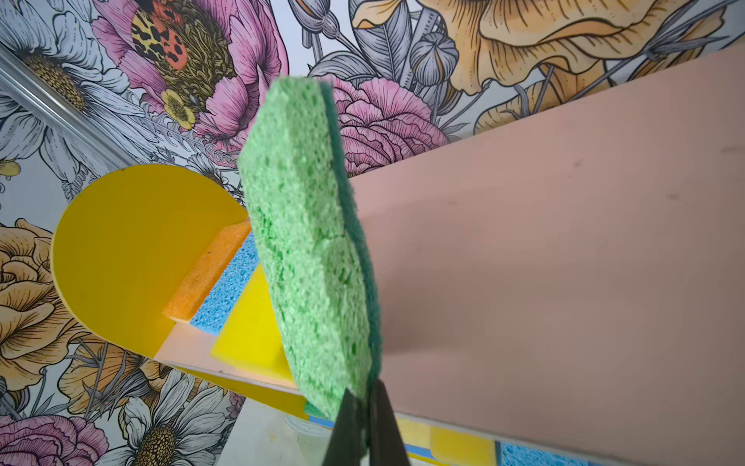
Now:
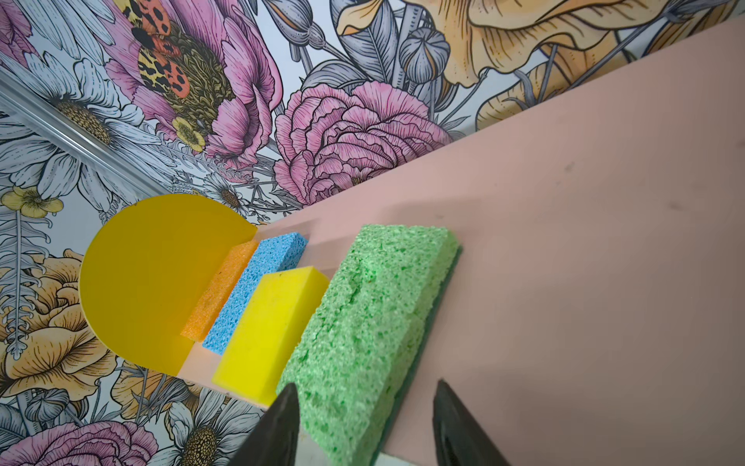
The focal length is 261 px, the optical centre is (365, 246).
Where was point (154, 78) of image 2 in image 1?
[147, 44]
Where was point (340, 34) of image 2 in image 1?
[355, 27]
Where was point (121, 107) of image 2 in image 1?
[103, 71]
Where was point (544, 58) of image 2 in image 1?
[541, 77]
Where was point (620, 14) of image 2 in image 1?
[609, 46]
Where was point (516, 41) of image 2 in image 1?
[519, 57]
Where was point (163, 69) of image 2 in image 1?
[160, 36]
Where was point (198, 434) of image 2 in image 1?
[156, 433]
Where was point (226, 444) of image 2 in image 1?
[185, 445]
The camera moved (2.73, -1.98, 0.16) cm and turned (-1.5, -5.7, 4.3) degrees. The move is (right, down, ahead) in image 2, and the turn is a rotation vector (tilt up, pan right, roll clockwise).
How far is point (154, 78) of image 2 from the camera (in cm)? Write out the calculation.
Same point in image 1: (147, 44)
Lens distortion: small, but non-square pixels can throw off triangulation
Depth ≈ 39.7 cm
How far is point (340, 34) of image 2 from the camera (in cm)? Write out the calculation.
Same point in image 1: (355, 27)
Lens distortion: small, but non-square pixels can throw off triangulation
Depth ≈ 28.3 cm
